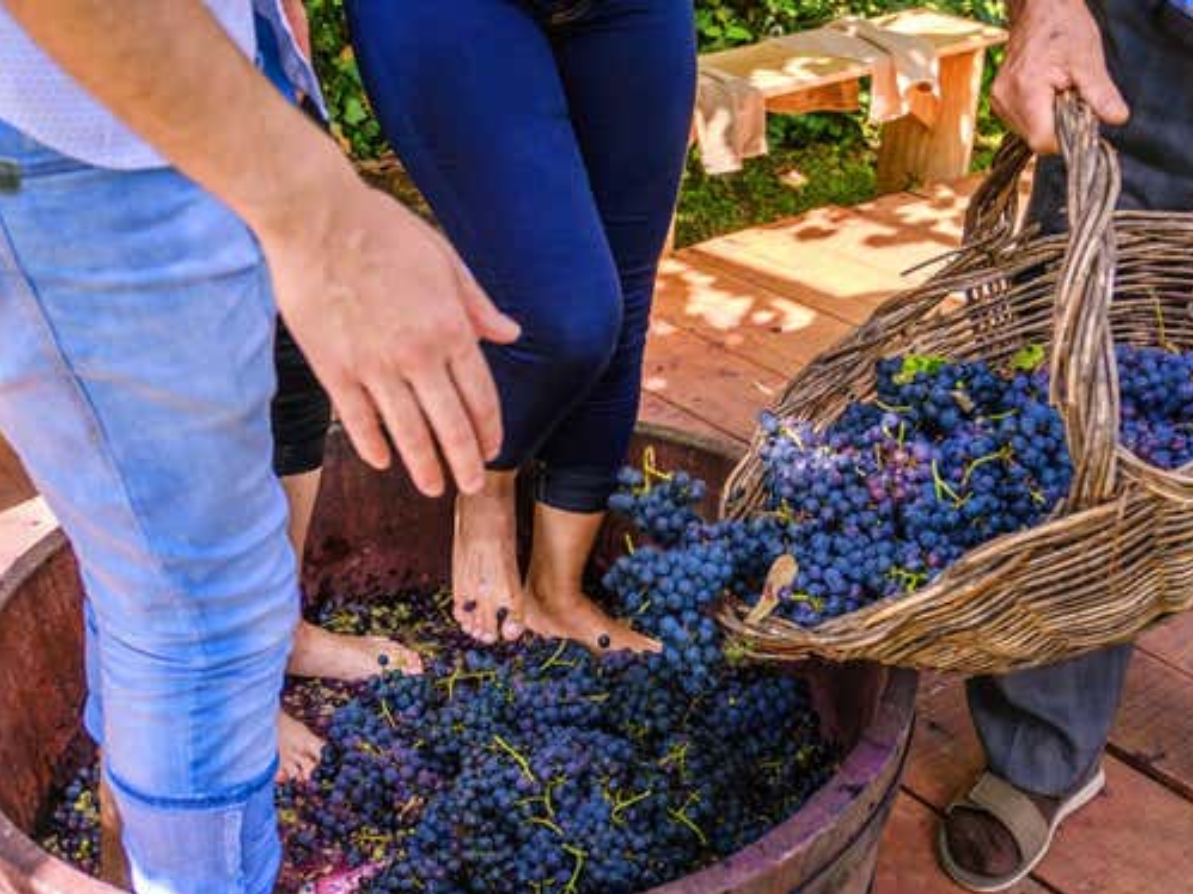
Operator: Give me the range from the camera to the rolled jeans cuff. Give it in m. Number only.
Robot: 1.86
